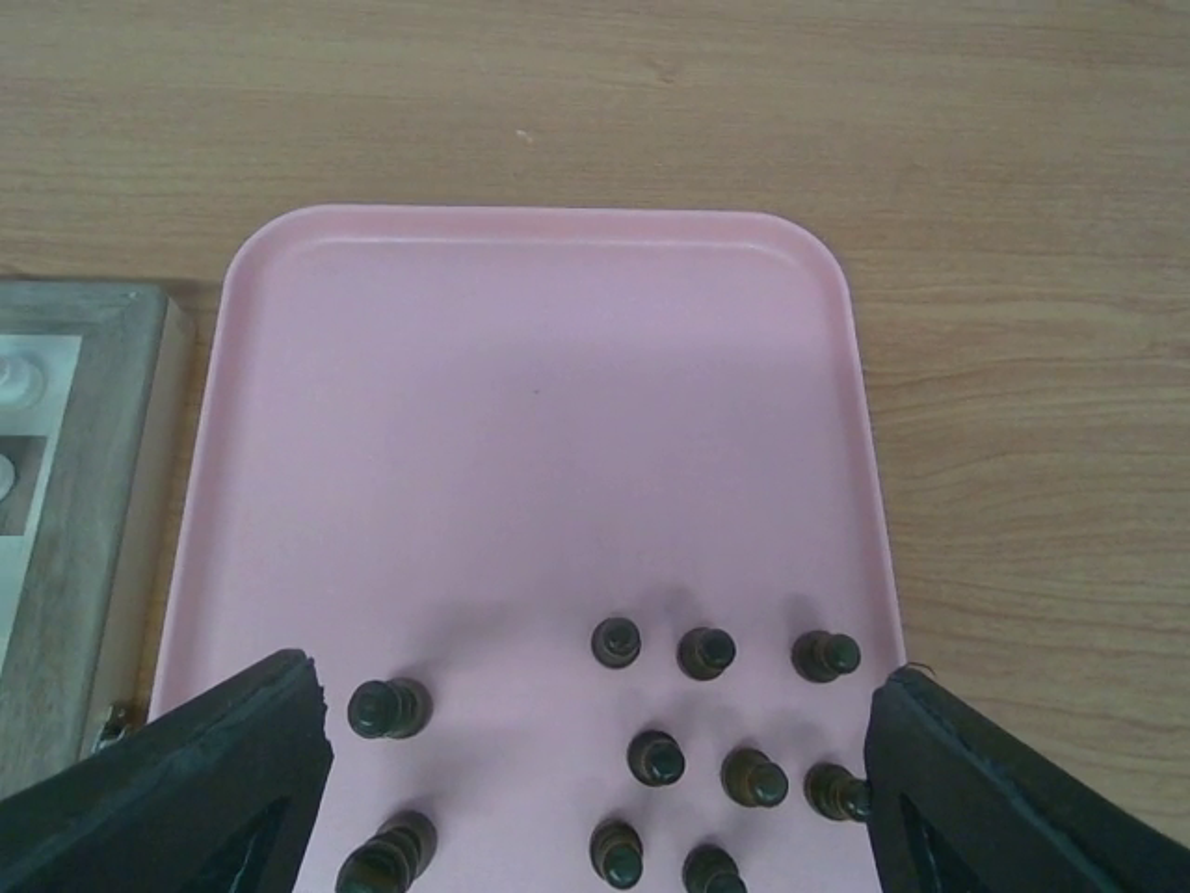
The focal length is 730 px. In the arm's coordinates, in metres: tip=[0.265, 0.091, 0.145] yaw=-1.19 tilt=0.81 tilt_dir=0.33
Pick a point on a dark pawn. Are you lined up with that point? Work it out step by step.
Dark pawn: pixel (395, 707)
Spot straight below the gripper: (581, 713)
Error right in the image ≈ -0.046 m
Error up in the image ≈ 0.000 m
Image right, in the arm's axes = (cos(yaw), sin(yaw)) = (cos(-1.19), sin(-1.19)) = (0.372, -0.928)
Image up, in the arm's axes = (-sin(yaw), cos(yaw)) = (0.928, 0.372)
Move = error right × image right + error up × image up = -0.046 × (0.372, -0.928) + 0.000 × (0.928, 0.372) = (-0.017, 0.043) m
Target = tip + move = (0.265, 0.091) + (-0.017, 0.043) = (0.248, 0.134) m
Distance to move = √((-0.017)² + 0.043²) = 0.046 m
Lined up (within 0.02 m)? 0.046 ≥ 0.02, so no
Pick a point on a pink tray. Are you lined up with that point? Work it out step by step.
Pink tray: pixel (493, 428)
Spot straight below the gripper: (581, 713)
Error right in the image ≈ -0.031 m
Error up in the image ≈ 0.091 m
Image right, in the arm's axes = (cos(yaw), sin(yaw)) = (cos(-1.19), sin(-1.19)) = (0.372, -0.928)
Image up, in the arm's axes = (-sin(yaw), cos(yaw)) = (0.928, 0.372)
Move = error right × image right + error up × image up = -0.031 × (0.372, -0.928) + 0.091 × (0.928, 0.372) = (0.073, 0.063) m
Target = tip + move = (0.265, 0.091) + (0.073, 0.063) = (0.338, 0.154) m
Distance to move = √(0.073² + 0.063²) = 0.096 m
Lined up (within 0.02 m)? 0.096 ≥ 0.02, so no
